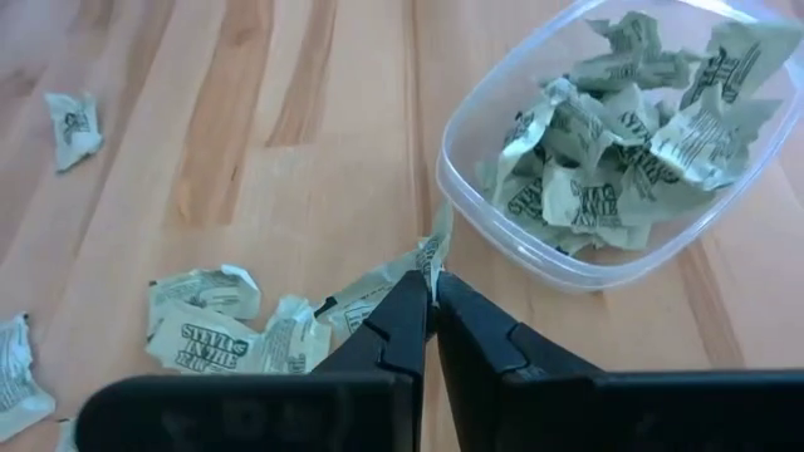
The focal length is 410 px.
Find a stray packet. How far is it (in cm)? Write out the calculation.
Location: (27, 402)
Endpoints: (27, 325), (27, 427)
Size in the image = 427 - 325 = 102 px
Real size ~ 4.8 cm
Distance from the camera = focal length * real size / size in the image = 410 * 4.8 / 102 = 19.3 cm
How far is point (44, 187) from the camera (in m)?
0.245
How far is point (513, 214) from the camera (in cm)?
16.5
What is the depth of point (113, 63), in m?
0.293
